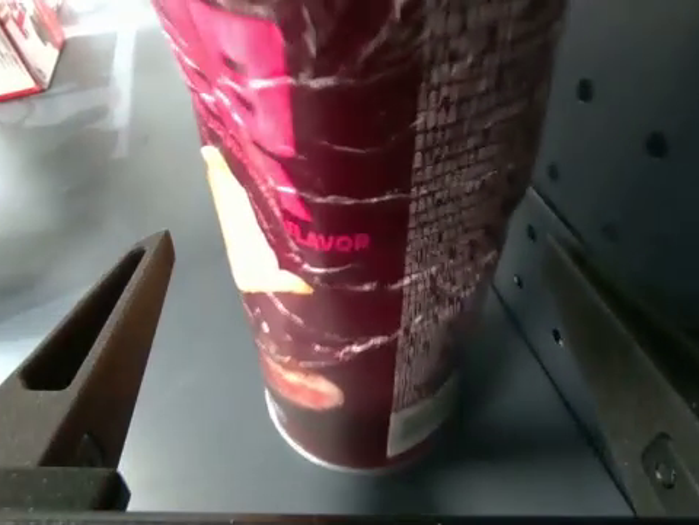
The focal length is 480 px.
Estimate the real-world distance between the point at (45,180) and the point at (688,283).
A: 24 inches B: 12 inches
B
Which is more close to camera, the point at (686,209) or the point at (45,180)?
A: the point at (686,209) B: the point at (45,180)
A
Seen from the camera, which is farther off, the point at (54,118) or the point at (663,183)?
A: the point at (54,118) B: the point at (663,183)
A
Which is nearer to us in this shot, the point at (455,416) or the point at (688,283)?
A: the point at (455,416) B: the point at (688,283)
B
